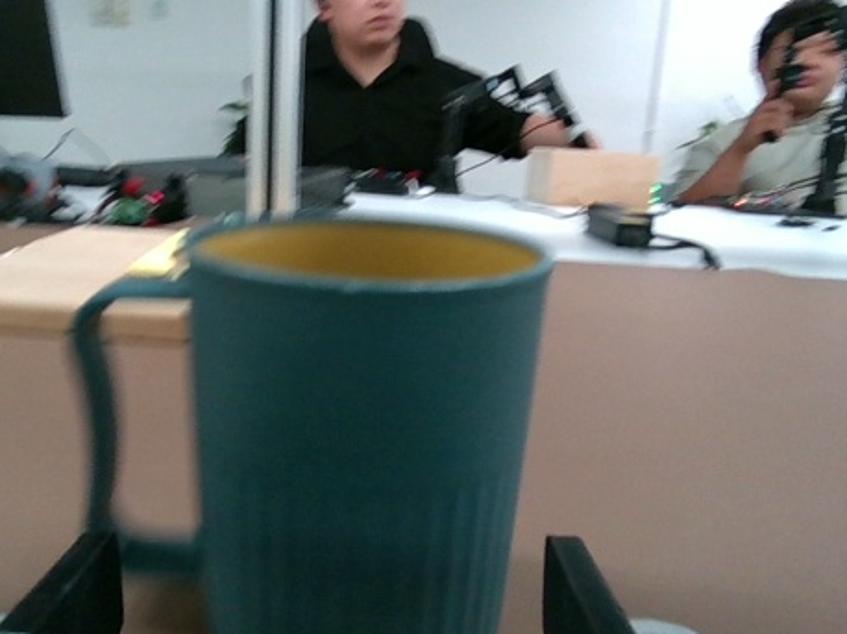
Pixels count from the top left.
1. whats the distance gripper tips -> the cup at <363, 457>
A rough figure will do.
4 cm
